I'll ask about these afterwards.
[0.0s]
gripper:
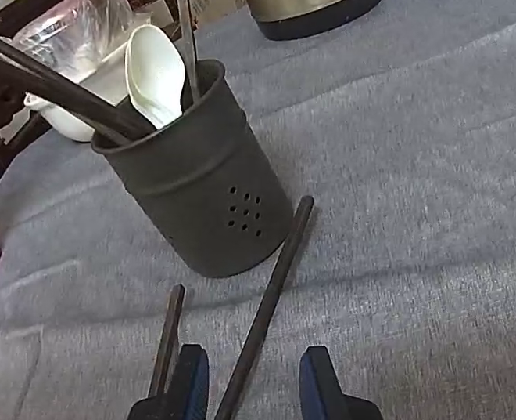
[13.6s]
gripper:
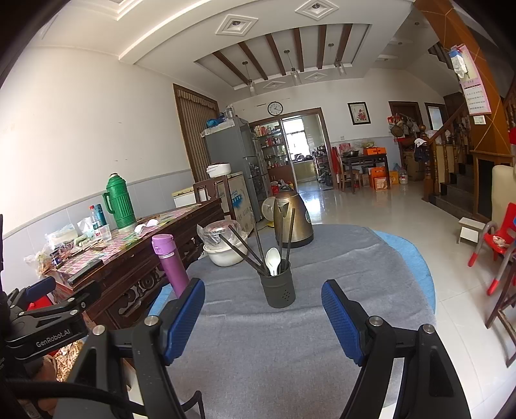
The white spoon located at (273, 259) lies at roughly 487 millimeters from the camera.
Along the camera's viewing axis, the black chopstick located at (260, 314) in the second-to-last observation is 235 millimeters out.
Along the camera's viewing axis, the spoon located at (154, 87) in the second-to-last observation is 260 millimeters out.
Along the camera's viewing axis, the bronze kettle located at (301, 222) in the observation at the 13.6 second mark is 736 millimeters out.
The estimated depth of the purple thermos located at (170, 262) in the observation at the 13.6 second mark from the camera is 522 millimeters.
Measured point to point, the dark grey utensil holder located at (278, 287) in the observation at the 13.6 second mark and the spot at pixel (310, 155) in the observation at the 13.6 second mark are 4753 millimeters apart.
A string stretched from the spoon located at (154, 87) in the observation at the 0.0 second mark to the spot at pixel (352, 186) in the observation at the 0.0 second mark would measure 129 millimeters.
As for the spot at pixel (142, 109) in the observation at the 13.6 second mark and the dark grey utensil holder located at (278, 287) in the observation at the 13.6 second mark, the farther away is the spot at pixel (142, 109) in the observation at the 13.6 second mark.
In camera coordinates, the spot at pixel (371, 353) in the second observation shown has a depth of 61 millimeters.
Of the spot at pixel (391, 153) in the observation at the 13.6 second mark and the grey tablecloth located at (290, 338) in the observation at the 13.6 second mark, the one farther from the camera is the spot at pixel (391, 153) in the observation at the 13.6 second mark.
